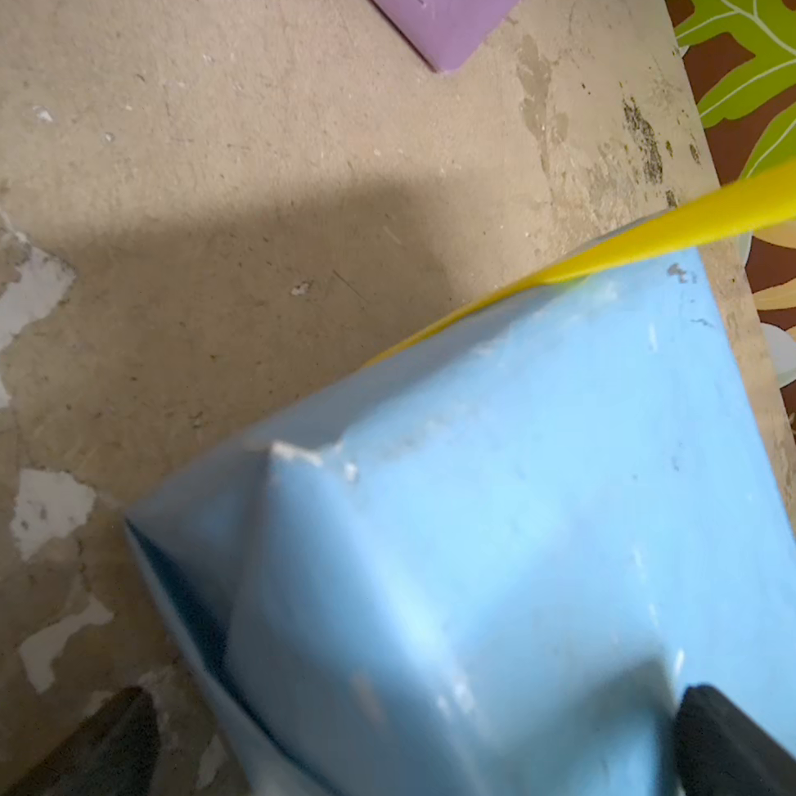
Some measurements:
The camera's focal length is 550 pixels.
For the arm to point straight at the light blue gift box at pixel 492,534, its up/down shift in the gripper's own frame is 42 mm up.
Relative to the jaws, the side-to-side position of the light blue gift box at pixel 492,534 is 9 mm to the right.
